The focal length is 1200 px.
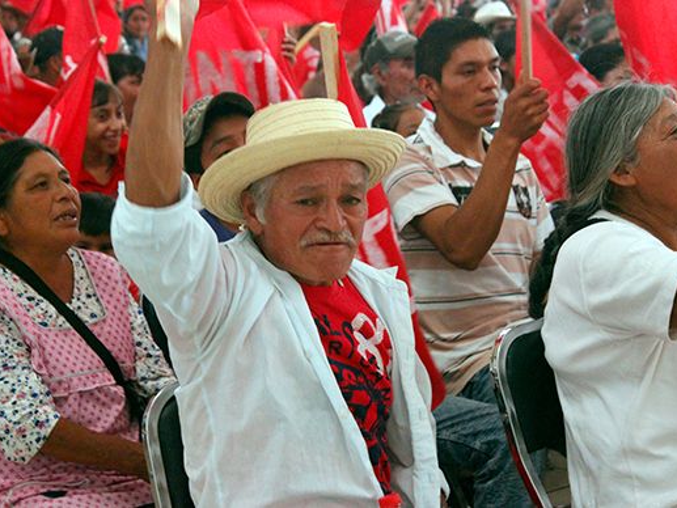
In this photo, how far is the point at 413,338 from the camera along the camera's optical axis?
9.27ft

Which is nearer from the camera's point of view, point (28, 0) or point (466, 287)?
point (466, 287)

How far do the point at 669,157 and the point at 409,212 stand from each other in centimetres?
114

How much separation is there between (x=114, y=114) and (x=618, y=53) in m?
2.40

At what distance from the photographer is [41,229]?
3.38 metres

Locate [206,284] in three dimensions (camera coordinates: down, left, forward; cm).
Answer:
(6, 26, 236)

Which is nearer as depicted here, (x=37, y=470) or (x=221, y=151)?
(x=37, y=470)

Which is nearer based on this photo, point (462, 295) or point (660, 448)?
point (660, 448)

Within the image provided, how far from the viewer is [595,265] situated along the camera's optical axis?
2.67 meters

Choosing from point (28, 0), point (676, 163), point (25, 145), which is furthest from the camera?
point (28, 0)

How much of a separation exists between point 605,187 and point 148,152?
4.23 feet

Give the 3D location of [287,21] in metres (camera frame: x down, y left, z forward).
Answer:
(-0.93, 0.20, 4.78)

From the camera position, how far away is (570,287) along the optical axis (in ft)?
9.03

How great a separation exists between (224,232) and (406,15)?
18.7 feet

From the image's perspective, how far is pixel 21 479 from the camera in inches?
121

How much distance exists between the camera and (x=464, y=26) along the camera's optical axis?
453cm

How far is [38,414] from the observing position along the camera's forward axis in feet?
9.78

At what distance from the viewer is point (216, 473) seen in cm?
246

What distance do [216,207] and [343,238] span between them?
30cm

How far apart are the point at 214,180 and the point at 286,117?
0.69 ft

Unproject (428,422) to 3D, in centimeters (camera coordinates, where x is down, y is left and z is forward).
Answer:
(39, -21, 278)

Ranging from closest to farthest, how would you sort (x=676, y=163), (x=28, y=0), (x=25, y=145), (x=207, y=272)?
1. (x=207, y=272)
2. (x=676, y=163)
3. (x=25, y=145)
4. (x=28, y=0)

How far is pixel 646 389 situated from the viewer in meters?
2.68
